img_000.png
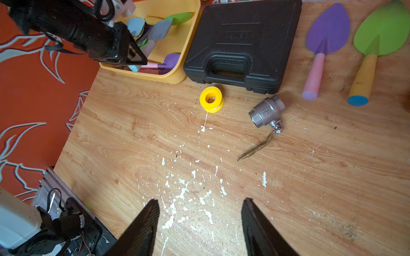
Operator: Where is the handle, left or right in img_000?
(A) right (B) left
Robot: A
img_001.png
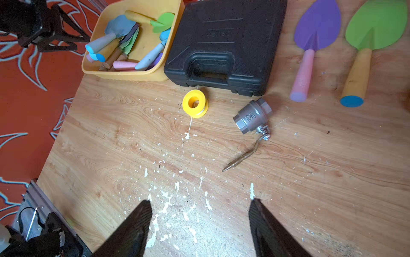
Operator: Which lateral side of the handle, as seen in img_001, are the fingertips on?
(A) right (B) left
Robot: B
